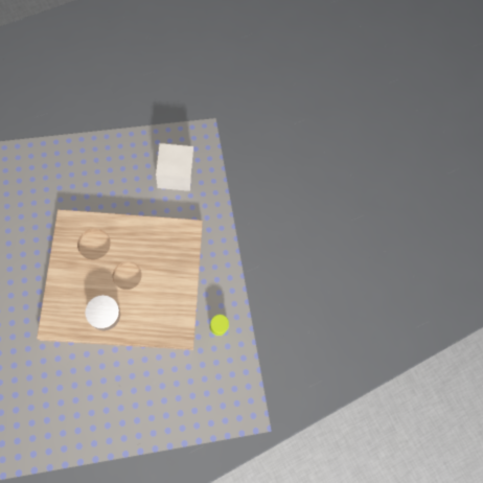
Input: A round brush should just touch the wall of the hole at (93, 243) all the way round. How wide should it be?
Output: 4 cm
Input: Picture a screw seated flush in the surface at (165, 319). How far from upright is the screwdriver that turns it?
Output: 0 degrees
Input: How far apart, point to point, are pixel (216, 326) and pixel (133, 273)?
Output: 12 cm
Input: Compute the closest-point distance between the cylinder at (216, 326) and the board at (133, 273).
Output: 2 cm
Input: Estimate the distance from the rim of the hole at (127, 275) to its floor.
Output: 1 cm
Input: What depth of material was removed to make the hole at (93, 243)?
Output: 1 cm
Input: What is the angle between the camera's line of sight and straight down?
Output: 18 degrees
